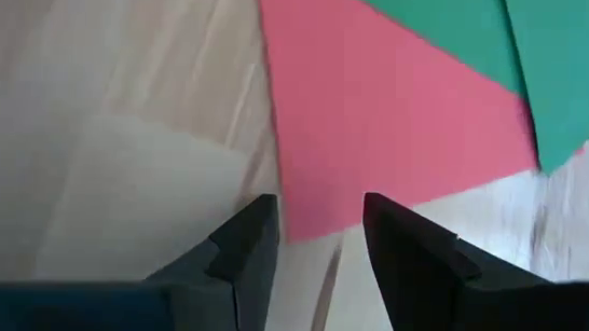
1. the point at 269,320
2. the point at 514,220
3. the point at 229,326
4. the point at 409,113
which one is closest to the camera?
the point at 229,326

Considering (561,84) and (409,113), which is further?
(561,84)

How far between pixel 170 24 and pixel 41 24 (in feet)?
0.091

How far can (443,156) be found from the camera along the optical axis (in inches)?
5.70

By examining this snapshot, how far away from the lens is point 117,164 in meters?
0.081

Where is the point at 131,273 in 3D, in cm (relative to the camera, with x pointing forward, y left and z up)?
(8.3, 3.9, -2.6)

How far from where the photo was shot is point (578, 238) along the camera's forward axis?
218 mm

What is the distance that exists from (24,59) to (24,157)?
0.068 ft

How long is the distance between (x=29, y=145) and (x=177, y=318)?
0.062m

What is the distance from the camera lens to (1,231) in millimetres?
70

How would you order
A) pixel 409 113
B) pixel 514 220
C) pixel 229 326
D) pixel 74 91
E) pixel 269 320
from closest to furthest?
1. pixel 229 326
2. pixel 74 91
3. pixel 269 320
4. pixel 409 113
5. pixel 514 220

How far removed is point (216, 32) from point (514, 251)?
17.6 cm

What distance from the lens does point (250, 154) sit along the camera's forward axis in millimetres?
100

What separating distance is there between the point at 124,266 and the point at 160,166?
0.025m

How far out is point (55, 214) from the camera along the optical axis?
75 mm

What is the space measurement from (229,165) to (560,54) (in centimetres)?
21.1

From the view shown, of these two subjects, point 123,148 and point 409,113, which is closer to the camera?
point 123,148

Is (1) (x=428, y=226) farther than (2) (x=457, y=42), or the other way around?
(2) (x=457, y=42)

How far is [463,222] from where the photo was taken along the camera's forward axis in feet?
0.503

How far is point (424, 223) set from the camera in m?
0.084

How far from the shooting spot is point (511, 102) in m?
0.174

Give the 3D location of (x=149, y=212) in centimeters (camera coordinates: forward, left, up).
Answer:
(8.5, 3.5, -1.2)

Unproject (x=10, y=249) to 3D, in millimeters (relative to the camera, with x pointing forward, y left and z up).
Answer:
(71, 58, -17)
